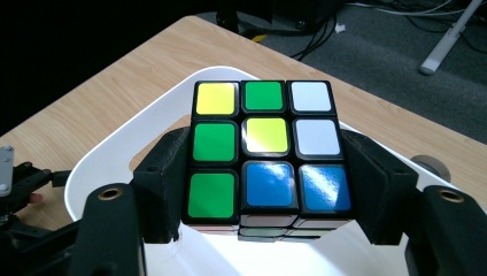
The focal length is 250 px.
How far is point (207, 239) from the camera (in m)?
0.29
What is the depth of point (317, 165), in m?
0.09
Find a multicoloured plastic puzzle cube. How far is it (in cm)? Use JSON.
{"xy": [268, 183], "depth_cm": 8.2}
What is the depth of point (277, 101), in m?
0.10
